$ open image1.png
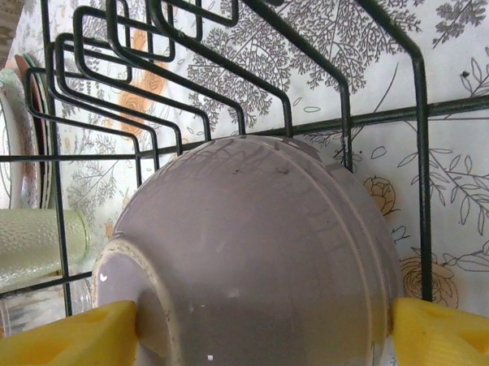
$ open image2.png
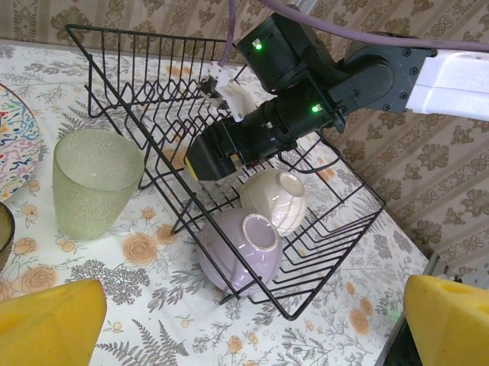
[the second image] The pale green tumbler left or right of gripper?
Left

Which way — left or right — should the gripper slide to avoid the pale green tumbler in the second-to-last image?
Right

